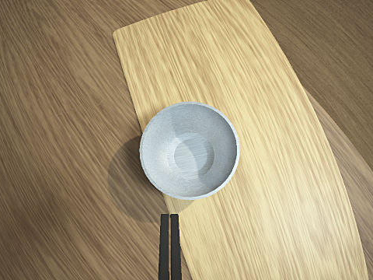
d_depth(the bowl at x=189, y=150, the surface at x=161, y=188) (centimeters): 5
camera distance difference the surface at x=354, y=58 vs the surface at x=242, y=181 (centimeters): 84
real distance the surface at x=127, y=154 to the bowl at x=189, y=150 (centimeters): 8
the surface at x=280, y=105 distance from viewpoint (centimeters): 32
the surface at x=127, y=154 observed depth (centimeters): 32
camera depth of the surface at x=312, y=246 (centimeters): 28
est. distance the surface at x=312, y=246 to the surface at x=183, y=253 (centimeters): 16
